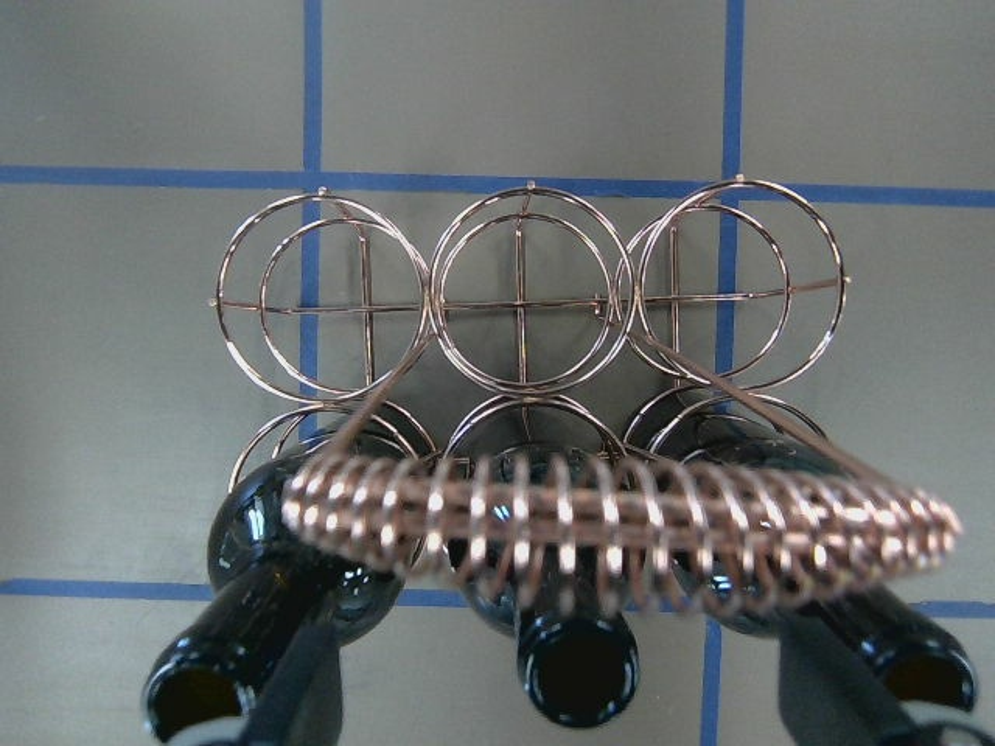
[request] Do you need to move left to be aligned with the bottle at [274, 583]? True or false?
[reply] True
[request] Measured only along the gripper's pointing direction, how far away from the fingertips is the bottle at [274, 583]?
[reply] 3.3 centimetres
